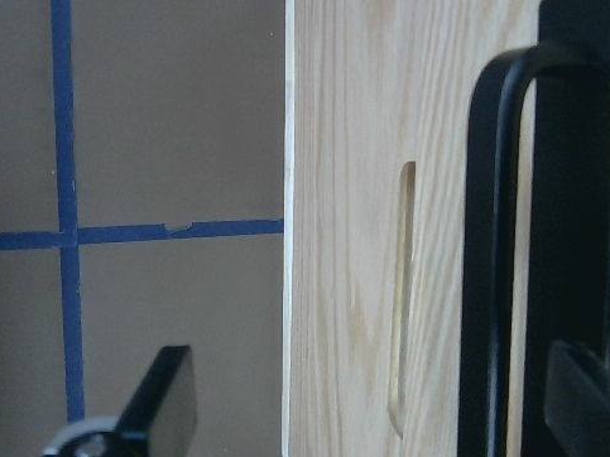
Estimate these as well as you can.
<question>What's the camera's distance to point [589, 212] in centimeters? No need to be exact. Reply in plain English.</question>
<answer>It's about 16 cm away.</answer>
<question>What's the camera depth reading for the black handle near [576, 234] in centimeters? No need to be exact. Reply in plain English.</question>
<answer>Somewhere near 16 cm.</answer>
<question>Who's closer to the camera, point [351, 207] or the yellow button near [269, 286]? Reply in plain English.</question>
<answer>I can't answer that: there isn't a yellow button in the photo.</answer>
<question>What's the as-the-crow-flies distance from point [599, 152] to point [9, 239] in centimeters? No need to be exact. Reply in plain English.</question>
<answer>30 cm</answer>
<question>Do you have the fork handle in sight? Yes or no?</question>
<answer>no</answer>
